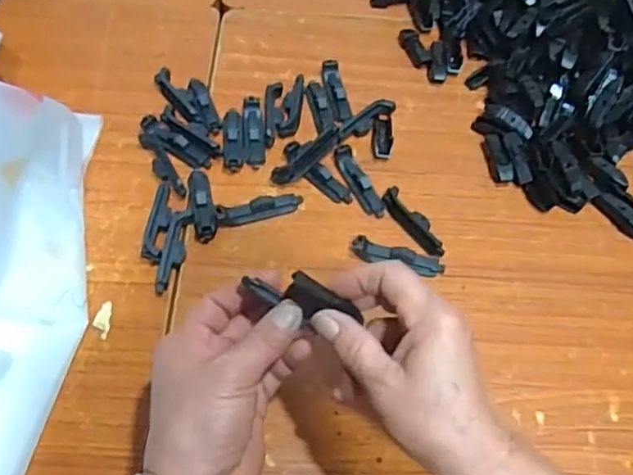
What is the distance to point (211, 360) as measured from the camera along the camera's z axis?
319mm

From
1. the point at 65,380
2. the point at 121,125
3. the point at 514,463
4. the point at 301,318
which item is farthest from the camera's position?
the point at 121,125

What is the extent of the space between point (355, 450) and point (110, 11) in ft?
1.686

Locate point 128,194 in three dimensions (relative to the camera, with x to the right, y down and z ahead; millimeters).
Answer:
(-163, -36, 521)

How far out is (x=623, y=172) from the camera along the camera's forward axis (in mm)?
563

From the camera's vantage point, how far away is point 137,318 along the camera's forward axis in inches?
17.94

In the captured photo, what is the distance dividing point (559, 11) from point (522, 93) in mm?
100

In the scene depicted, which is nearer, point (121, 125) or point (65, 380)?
point (65, 380)

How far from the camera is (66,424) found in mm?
404

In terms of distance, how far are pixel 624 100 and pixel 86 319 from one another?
512 millimetres

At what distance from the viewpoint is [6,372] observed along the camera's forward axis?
42.0cm

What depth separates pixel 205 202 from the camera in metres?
0.497

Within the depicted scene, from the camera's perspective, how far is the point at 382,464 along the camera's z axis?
402 mm

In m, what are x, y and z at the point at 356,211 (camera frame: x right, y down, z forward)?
(0.035, -0.022, 0.519)

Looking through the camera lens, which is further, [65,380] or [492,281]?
[492,281]

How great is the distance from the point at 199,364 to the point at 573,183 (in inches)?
14.64

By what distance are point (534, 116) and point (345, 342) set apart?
14.20 inches

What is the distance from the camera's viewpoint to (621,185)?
21.02 inches

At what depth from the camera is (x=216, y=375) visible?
0.310 meters

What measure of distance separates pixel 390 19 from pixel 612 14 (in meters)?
0.223

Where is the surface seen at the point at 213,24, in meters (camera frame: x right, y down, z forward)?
(-0.108, -0.223, 0.643)

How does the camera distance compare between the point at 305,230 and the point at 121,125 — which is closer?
the point at 305,230

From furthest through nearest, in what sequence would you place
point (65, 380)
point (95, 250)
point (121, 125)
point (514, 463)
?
1. point (121, 125)
2. point (95, 250)
3. point (65, 380)
4. point (514, 463)
